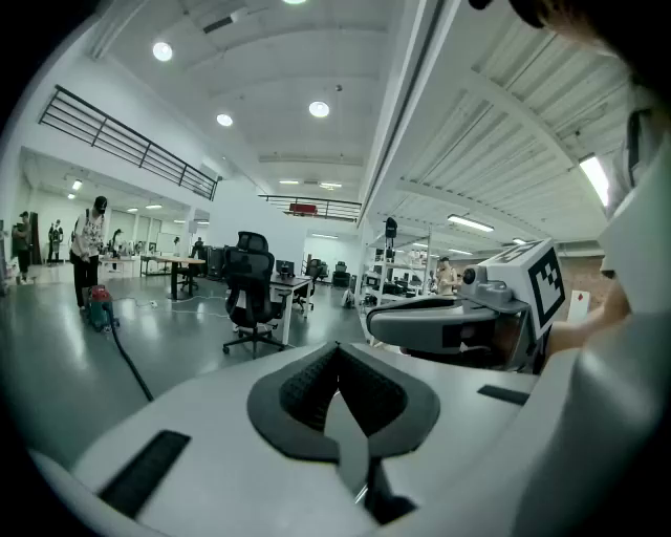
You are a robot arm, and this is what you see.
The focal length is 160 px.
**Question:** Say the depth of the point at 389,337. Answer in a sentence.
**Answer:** The point at 389,337 sits 0.11 m from the camera.

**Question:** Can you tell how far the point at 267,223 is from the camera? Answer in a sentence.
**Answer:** The distance between the lens and the point at 267,223 is 4.99 m.

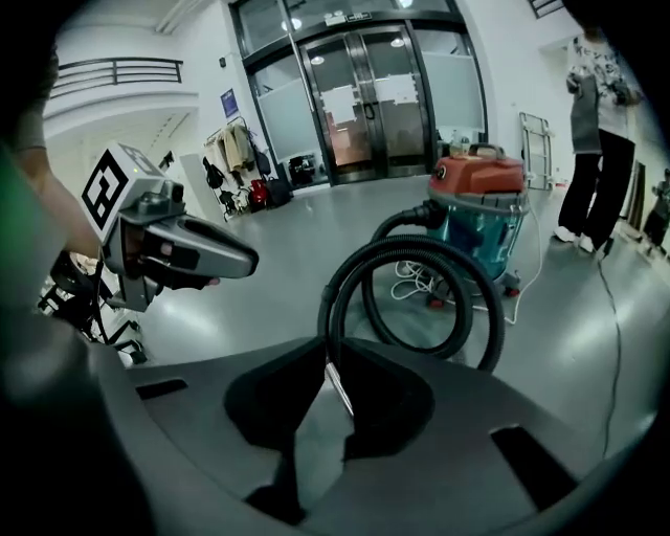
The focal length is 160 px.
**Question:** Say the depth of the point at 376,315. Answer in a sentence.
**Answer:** The point at 376,315 sits 0.44 m from the camera.

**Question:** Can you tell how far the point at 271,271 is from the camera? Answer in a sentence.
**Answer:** The distance between the lens and the point at 271,271 is 0.88 m.

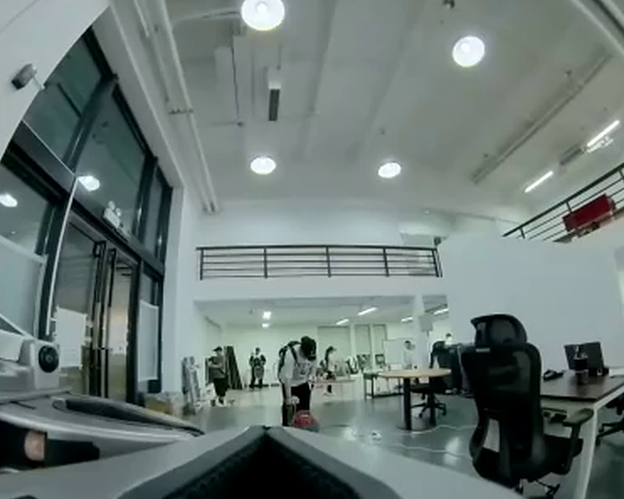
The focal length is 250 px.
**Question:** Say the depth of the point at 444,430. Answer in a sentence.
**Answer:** The point at 444,430 sits 2.61 m from the camera.

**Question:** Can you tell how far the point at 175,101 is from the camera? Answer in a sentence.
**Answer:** The distance between the lens and the point at 175,101 is 3.82 m.

